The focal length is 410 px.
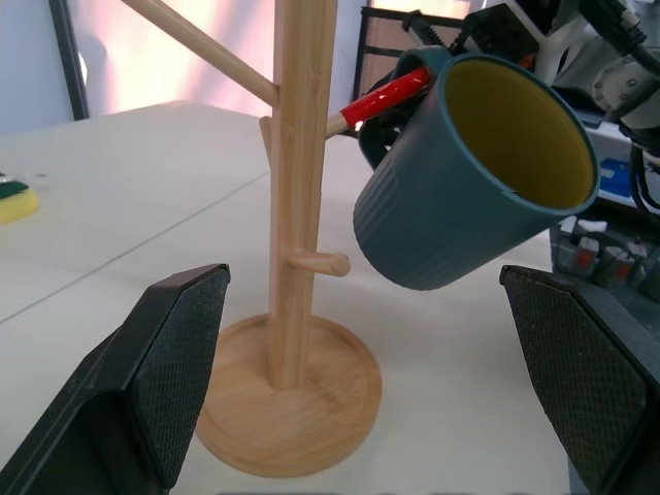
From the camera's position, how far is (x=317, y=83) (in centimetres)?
16.9

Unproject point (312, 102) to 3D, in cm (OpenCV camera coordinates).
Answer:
(-0.7, -6.3, 17.3)

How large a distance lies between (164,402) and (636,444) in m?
0.072

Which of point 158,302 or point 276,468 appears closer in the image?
point 158,302

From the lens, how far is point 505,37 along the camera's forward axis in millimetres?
233

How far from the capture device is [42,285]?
32.8cm

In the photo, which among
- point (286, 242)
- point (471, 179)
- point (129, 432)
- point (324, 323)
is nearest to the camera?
point (129, 432)

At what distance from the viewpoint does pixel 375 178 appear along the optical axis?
21.7 cm

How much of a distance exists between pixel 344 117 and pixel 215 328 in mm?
141

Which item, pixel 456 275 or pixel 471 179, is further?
pixel 456 275

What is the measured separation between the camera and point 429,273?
218 mm

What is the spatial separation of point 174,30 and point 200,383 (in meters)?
0.134

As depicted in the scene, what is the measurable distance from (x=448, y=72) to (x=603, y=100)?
0.177 metres

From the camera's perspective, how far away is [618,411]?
0.202 feet

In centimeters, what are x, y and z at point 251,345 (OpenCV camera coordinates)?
(-5.4, 6.6, 27.8)

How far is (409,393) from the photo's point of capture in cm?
27.0

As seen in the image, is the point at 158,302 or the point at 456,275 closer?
the point at 158,302

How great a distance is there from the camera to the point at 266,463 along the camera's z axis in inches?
8.58

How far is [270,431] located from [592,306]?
201 millimetres

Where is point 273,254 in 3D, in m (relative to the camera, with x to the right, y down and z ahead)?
(-0.029, 0.003, 0.210)

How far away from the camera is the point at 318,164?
189mm

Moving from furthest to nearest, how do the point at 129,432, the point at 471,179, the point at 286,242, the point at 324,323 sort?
the point at 324,323 → the point at 286,242 → the point at 471,179 → the point at 129,432

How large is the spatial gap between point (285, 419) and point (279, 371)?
0.093 feet
